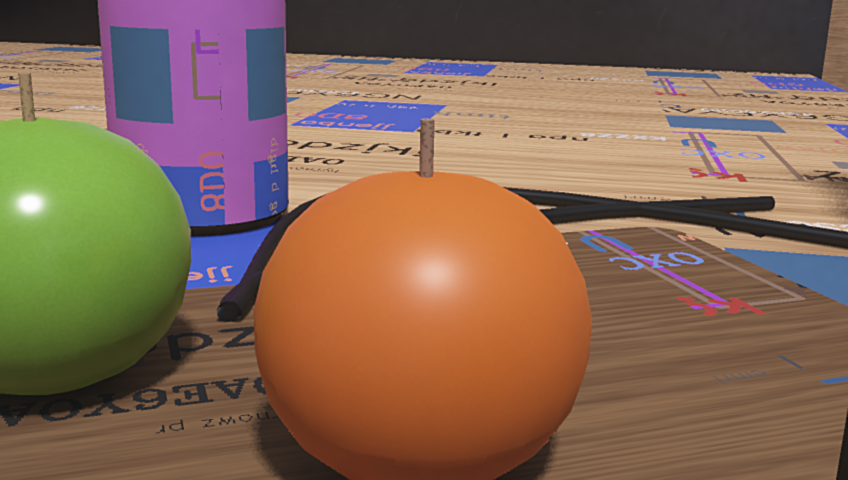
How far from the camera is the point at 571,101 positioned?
720 millimetres

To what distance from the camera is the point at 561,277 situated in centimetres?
15.4

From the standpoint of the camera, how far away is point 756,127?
0.612 metres

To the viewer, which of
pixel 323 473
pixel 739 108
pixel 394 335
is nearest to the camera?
pixel 394 335

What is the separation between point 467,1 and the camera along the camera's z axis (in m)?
1.032

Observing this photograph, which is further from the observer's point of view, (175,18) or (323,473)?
(175,18)

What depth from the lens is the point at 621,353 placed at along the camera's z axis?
0.234 meters

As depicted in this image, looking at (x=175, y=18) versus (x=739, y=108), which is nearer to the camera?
(x=175, y=18)

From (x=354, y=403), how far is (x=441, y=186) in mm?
40

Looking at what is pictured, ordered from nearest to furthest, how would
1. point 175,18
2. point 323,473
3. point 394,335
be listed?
point 394,335 → point 323,473 → point 175,18

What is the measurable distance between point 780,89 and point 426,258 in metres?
0.781

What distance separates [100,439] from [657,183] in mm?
313

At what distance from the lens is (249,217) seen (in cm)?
33.2

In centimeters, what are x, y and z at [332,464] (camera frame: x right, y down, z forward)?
(-1.6, 3.8, 15.6)

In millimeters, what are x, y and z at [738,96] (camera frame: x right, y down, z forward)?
(268, -122, 779)

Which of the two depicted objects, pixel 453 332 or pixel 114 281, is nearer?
pixel 453 332

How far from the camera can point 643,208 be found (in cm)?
36.7

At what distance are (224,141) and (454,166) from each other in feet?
0.546

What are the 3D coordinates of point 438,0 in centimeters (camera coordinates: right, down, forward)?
(1.6, -27.1, 103.7)

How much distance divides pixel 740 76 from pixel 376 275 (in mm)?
889

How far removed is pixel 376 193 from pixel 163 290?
64mm

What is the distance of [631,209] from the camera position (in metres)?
0.366

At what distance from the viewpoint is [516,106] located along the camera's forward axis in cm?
68.5
